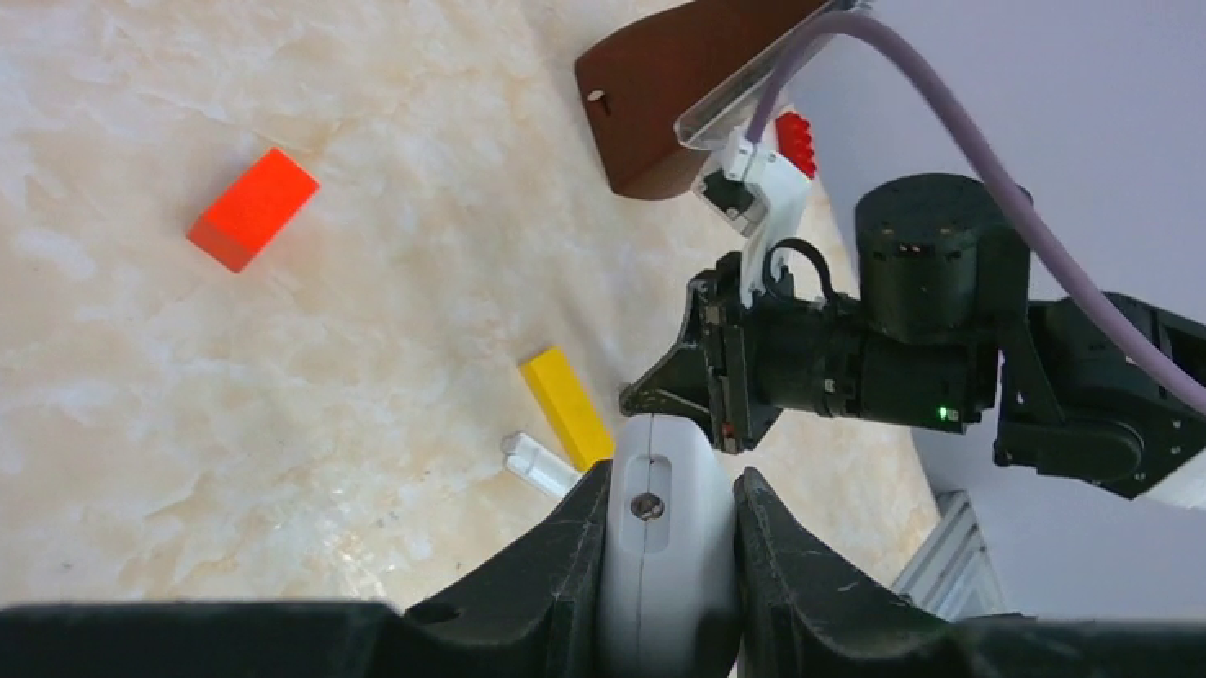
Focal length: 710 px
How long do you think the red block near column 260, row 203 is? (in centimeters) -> approx. 5.5 centimeters
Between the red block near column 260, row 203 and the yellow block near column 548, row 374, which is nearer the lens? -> the red block
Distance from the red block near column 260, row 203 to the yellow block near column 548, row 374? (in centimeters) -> approx. 17.0 centimeters
